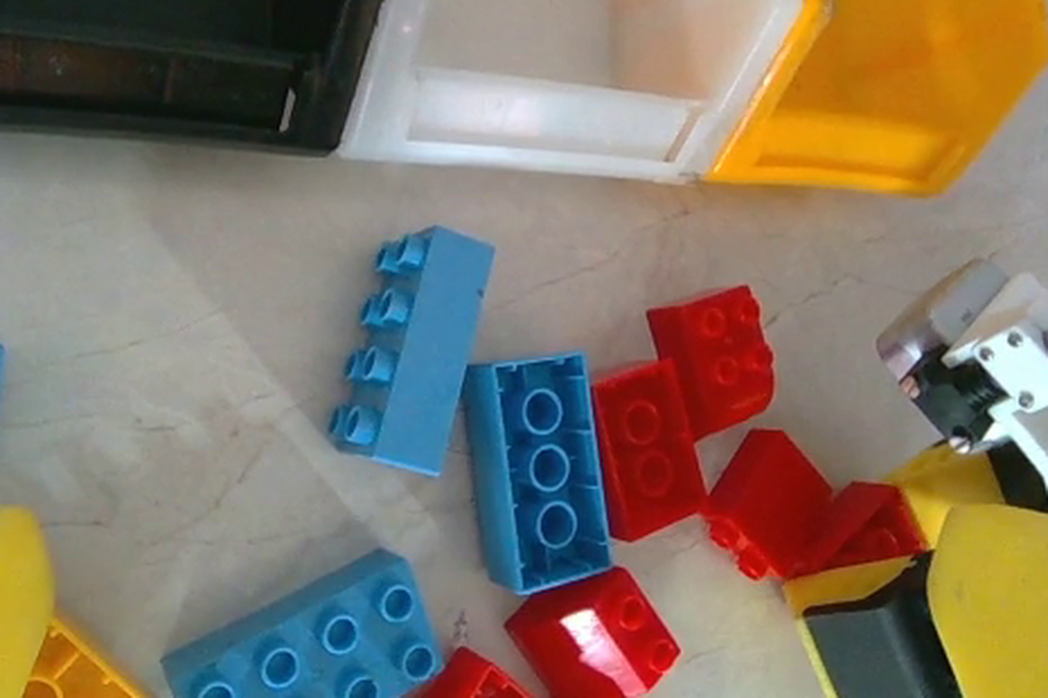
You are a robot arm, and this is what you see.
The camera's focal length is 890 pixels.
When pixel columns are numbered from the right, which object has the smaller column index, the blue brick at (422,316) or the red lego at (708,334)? The red lego
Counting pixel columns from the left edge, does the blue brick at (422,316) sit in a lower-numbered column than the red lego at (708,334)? Yes
